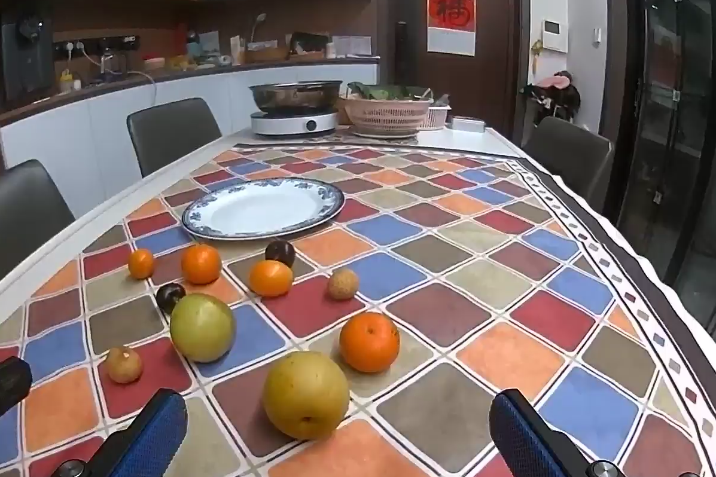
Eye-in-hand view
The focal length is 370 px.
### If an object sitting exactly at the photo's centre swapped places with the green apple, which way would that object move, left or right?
Left

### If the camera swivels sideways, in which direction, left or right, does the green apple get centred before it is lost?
Left

